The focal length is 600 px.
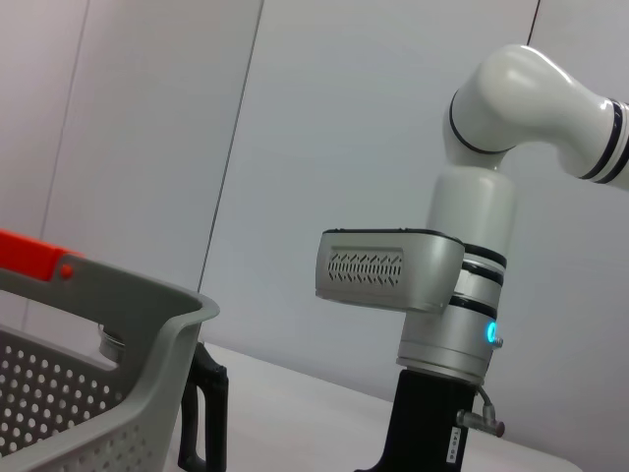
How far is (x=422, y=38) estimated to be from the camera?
81.8 centimetres

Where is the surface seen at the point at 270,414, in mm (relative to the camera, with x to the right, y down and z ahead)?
(-44, 205, 705)

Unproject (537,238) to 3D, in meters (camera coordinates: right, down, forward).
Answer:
(0.304, -0.001, 0.802)

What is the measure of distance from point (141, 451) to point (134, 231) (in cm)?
44.1

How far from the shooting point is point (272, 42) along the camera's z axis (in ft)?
2.811

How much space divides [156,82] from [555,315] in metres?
0.584

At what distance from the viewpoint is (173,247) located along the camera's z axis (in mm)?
803

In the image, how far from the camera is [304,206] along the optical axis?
87.3 centimetres

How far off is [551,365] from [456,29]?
468mm

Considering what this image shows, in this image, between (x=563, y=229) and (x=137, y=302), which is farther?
(x=563, y=229)

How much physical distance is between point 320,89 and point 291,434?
0.467 m

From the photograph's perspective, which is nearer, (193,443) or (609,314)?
(193,443)

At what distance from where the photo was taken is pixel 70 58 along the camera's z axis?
53.2 centimetres

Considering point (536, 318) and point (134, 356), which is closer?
point (134, 356)

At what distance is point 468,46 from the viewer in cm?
80.8

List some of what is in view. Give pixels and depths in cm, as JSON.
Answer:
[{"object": "bin", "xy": [119, 296], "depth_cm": 37.1}]

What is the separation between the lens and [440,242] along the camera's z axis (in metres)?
0.380

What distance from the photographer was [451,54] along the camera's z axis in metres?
0.813
